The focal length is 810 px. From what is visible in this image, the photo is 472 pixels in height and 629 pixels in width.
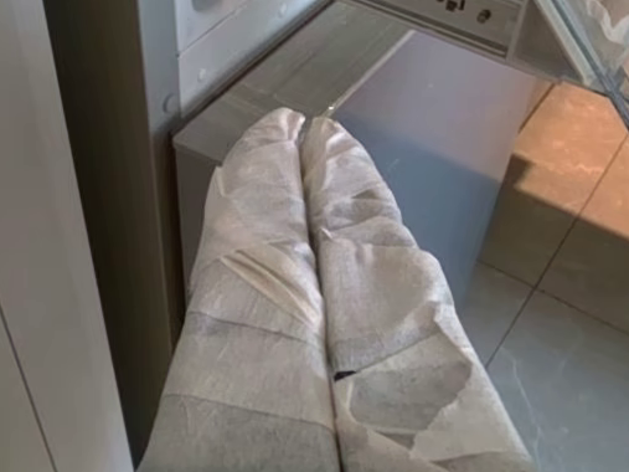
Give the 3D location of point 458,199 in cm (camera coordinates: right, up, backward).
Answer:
(15.3, 4.1, -90.3)

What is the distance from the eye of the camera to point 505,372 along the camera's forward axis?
1.299 m

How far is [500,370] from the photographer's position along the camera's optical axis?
130.1 centimetres

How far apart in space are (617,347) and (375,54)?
3.266 ft

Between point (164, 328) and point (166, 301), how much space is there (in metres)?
0.033

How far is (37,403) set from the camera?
1.480 feet

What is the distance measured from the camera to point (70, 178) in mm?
390

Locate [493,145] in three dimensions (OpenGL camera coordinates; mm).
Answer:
(201, 105, -950)

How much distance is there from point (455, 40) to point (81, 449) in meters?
0.354

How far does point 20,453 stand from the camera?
0.456 m

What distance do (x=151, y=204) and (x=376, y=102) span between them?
0.165 meters

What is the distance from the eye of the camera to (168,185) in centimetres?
43.7

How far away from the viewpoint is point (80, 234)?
42.2cm

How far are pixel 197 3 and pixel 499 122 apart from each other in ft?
1.915

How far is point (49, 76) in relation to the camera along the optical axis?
1.125 ft

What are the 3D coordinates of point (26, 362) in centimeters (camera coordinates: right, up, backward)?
(-15.6, -6.8, -42.3)

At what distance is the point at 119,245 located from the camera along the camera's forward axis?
465mm

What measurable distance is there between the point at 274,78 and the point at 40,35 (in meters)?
0.160
